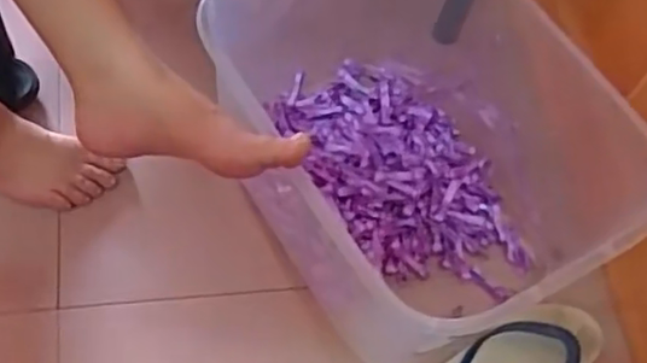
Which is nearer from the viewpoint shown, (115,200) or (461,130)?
(115,200)

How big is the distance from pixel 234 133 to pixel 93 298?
0.34 m

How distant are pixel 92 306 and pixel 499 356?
0.48 m

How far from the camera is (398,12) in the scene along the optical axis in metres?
1.13

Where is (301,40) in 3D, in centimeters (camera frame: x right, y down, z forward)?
(-3.8, -22.7, 122.1)

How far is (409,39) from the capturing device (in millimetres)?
1149

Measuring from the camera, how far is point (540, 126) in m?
1.10

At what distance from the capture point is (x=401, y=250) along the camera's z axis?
94.8 centimetres

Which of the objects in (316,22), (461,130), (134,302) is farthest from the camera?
(316,22)

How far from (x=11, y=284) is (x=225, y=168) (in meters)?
0.37

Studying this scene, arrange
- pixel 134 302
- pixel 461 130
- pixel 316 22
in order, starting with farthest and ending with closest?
pixel 316 22 > pixel 461 130 > pixel 134 302

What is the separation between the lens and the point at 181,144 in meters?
0.69

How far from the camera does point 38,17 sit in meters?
0.64

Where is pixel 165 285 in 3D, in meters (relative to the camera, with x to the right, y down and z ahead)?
(-0.195, 0.129, 0.914)

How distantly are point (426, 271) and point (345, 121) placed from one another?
22.4cm

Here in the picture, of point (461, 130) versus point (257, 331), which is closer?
point (257, 331)

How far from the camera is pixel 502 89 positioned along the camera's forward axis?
112.4 centimetres

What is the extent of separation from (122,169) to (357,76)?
1.148 feet

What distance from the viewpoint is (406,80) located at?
3.555 feet

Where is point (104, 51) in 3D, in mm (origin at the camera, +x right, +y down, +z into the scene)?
(-198, -118, 667)

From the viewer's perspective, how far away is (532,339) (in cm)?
88.8

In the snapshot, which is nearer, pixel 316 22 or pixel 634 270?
pixel 634 270
